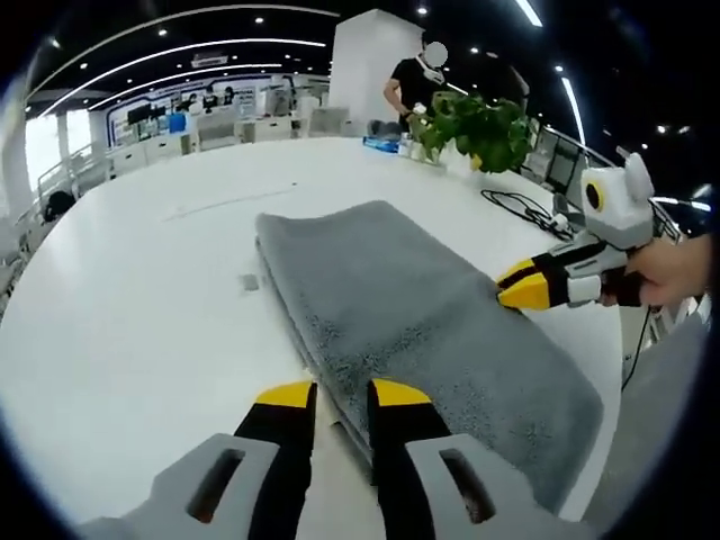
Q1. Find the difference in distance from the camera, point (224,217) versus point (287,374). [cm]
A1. 14.9

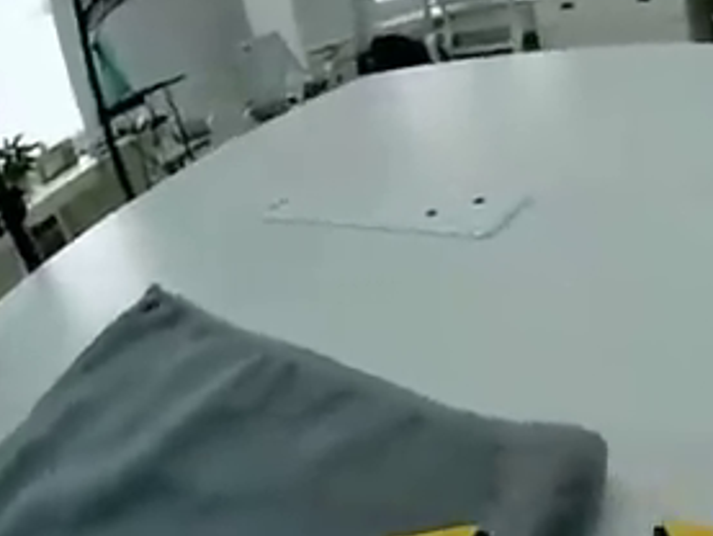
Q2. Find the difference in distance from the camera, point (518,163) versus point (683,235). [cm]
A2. 16.0

